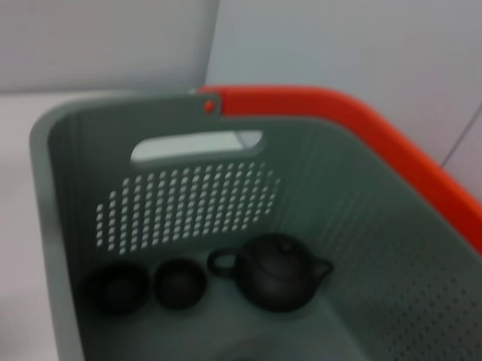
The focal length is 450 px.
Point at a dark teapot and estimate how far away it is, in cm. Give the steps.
Pixel: (279, 274)
Opposite edges: (245, 296), (289, 237)
Span in pixels = sqrt((289 - 245)^2 + (296 - 237)^2) = 74 px
Real span: about 7.0 cm
Depth = focal length * real span / span in pixels = 450 * 7.0 / 74 = 42.6 cm
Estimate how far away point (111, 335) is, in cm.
37.5
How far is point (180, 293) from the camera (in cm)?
40.6
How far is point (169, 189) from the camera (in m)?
0.371
